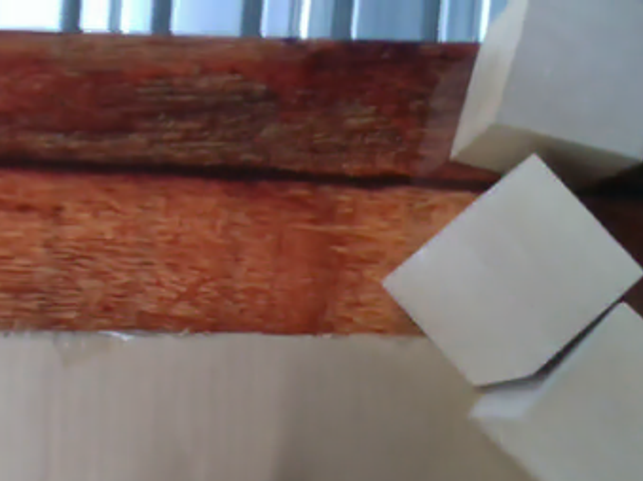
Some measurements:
How much is the width of the block located at <524, 271>?
[a] 51.0 centimetres [b] 27.3 centimetres [c] 7.9 centimetres [d] 14.7 centimetres
-> [c]
Estimate how far from the lens the plain pale wooden cube located at <562, 105> is.
[a] 32.3 centimetres [b] 19.1 centimetres
-> [a]
From the camera, how far is the block located at <524, 271>?
[a] 3.2 centimetres [b] 6.8 centimetres [c] 32.0 centimetres [d] 14.8 centimetres
-> [c]
